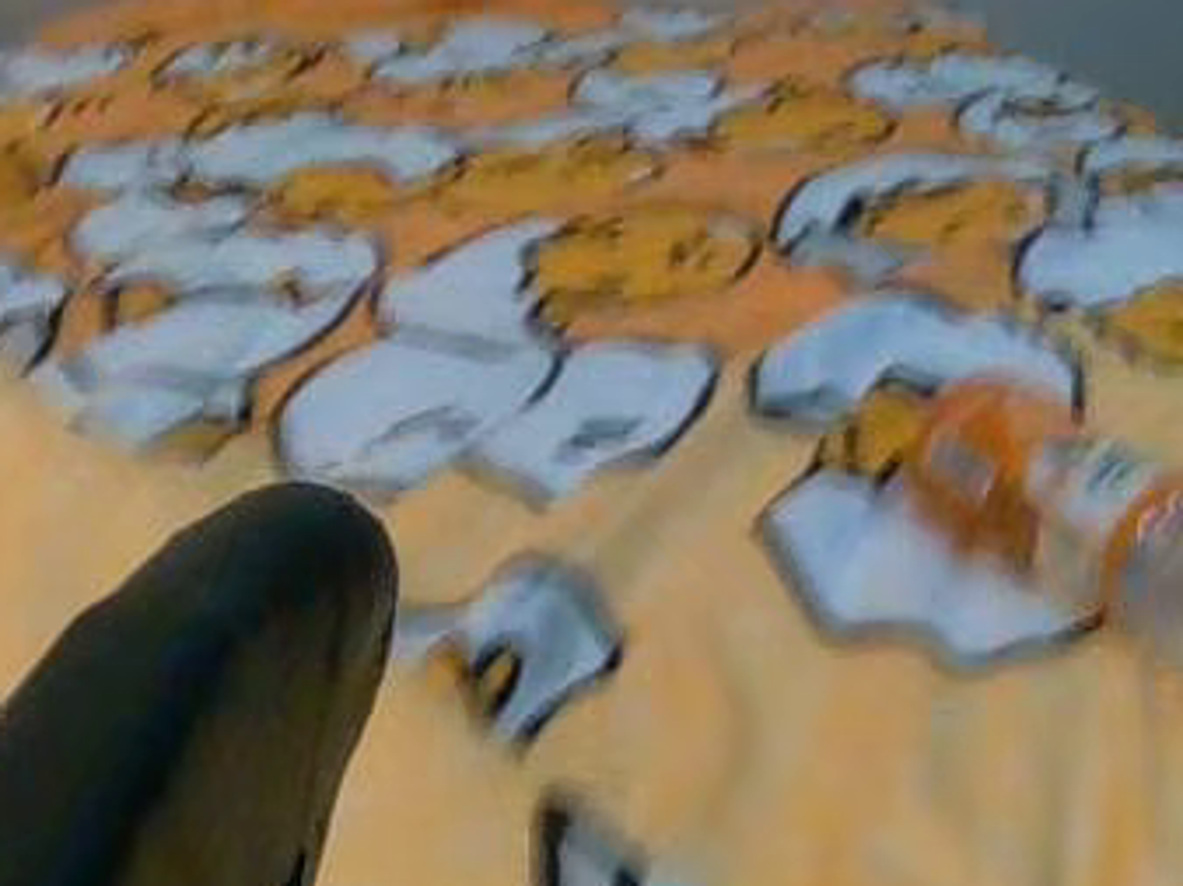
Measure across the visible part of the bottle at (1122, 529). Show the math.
Actual size ≈ 4.9 cm
Edge pixels: (1075, 612), (1160, 463)
Apparent size = √((1160 − 1075)² + (612 − 463)²) = 172 px
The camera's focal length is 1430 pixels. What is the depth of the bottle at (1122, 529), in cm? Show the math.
Distance from the camera = focal length × actual size / apparent size = 1430 × 4.9 / 172 = 40.7 cm
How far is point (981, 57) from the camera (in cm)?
103.9
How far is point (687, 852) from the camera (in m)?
0.326
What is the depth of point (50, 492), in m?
0.374
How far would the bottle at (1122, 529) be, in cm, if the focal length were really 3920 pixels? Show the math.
Distance from the camera = focal length × actual size / apparent size = 3920 × 4.9 / 172 = 111.7 cm
